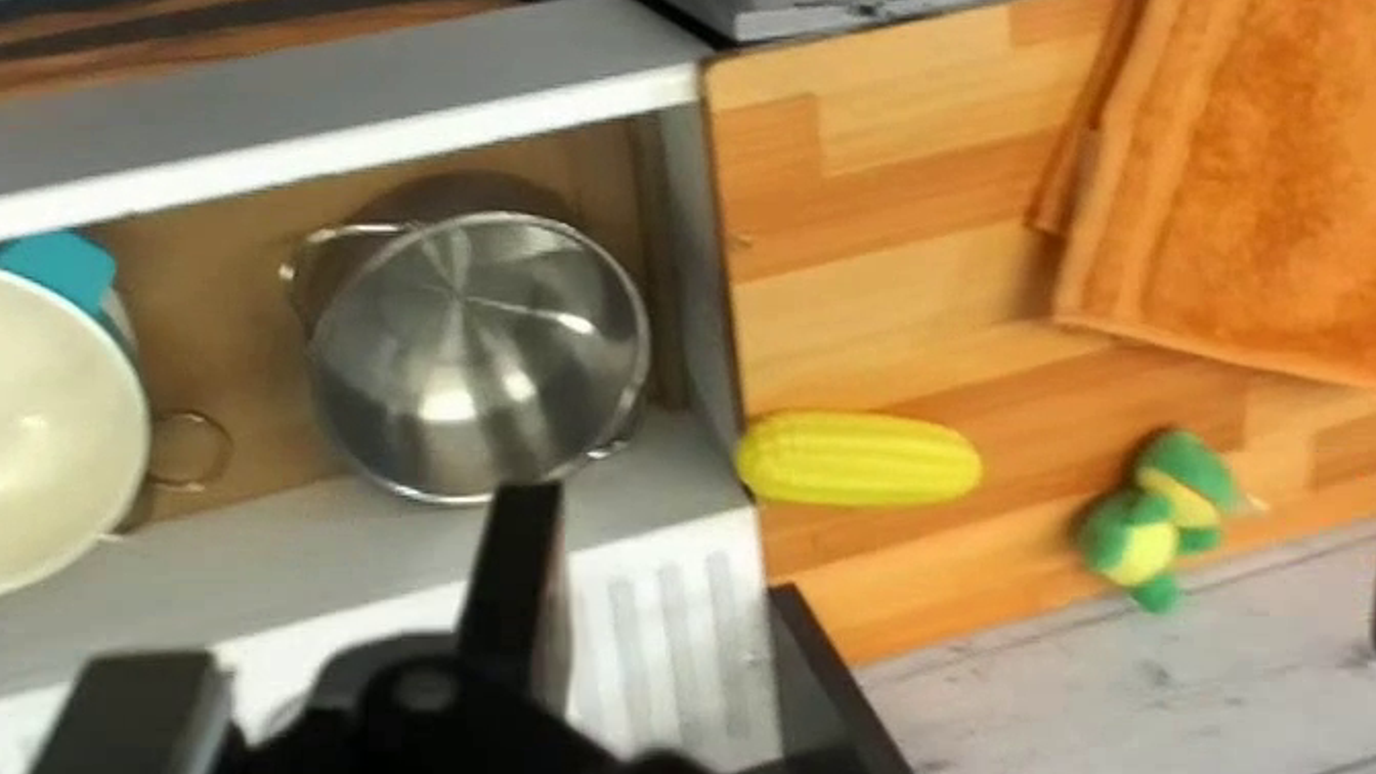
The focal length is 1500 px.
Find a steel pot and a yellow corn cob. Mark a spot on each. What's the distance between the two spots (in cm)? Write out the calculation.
Steel pot: pixel (469, 306), depth ≈ 55.7 cm
Yellow corn cob: pixel (852, 459), depth ≈ 52.1 cm
Gap in the image plane ≈ 14.9 cm
Depth gap = 55.7 - 52.1 = 3.6 cm
Straight-line distance = sqrt(gap in the image plane^2 + depth gap^2) = sqrt(14.9^2 + 3.6^2) = 15.3 cm
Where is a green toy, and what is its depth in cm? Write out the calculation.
Location: (1151, 527)
Edges: (1114, 583), (1211, 451)
Size in the image = sqrt((1211 - 1114)^2 + (583 - 451)^2) = 164 px
True size ≈ 6.3 cm
Distance = focal length * true size / size in the image = 1500 * 6.3 / 164 = 57.6 cm
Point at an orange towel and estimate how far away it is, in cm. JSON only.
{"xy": [1315, 117], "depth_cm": 52.3}
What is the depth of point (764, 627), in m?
0.56
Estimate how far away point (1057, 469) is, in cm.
57.2
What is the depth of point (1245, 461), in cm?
59.7
